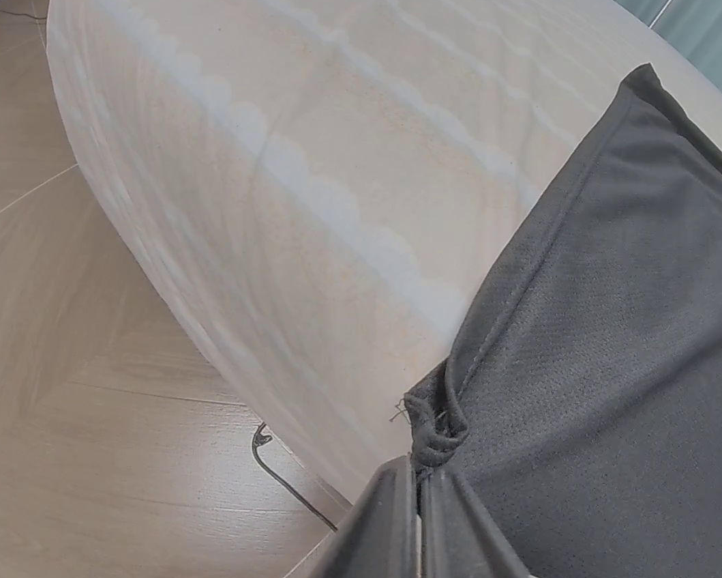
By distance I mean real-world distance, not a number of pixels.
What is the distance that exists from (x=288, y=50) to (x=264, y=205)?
0.094 metres

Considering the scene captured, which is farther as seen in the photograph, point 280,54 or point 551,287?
point 280,54

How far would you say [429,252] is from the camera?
12.5 cm

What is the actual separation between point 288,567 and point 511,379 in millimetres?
466

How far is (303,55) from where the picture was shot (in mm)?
163

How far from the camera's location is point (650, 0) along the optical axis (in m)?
0.849

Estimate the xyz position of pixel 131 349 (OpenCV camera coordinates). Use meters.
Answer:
(-0.338, 0.087, 0.480)

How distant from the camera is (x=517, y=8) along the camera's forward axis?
0.964ft

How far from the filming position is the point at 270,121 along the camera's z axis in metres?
0.141

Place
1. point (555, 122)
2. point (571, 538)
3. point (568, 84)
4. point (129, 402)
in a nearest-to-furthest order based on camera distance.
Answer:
1. point (571, 538)
2. point (555, 122)
3. point (568, 84)
4. point (129, 402)

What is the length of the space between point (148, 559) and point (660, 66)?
1.070 meters

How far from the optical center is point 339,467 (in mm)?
224

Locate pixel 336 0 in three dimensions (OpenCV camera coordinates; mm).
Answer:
(-24, -194, 200)

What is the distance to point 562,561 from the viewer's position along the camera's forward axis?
0.277 ft

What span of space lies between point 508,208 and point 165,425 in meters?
0.503

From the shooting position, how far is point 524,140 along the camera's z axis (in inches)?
6.54

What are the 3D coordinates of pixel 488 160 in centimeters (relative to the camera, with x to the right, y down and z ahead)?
(5.8, -6.0, 15.1)

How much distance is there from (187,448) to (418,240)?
467 millimetres

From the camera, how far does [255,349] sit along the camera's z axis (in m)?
0.204

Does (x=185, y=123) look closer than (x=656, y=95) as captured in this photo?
Yes

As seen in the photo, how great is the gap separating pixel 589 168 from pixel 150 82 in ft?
0.787

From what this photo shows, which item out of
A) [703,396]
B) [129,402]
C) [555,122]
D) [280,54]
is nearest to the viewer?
[703,396]

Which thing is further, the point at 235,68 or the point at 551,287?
the point at 235,68
